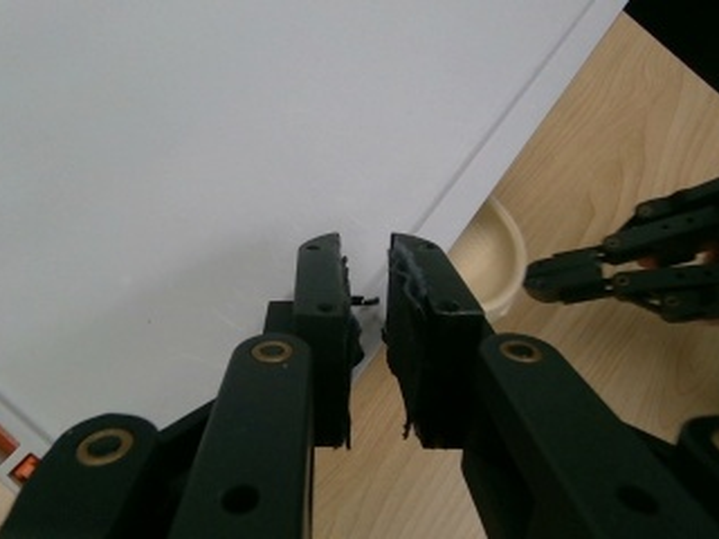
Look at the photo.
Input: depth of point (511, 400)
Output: 0.064 m.
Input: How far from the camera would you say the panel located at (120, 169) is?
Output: 0.115 m.
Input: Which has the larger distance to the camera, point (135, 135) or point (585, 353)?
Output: Point (585, 353).
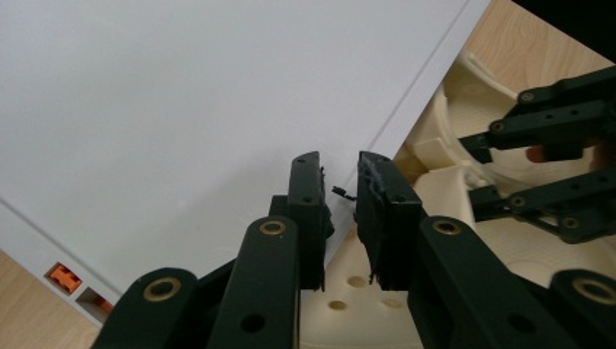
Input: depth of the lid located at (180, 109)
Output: 0.131 m.
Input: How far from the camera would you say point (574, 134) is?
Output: 0.165 m.
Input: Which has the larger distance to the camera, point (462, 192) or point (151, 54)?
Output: Point (462, 192).
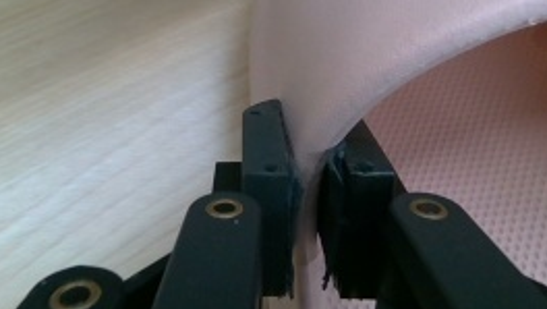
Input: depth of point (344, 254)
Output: 0.088 m.
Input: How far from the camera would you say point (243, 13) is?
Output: 0.186 m.
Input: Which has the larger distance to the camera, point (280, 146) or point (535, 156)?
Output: Point (535, 156).
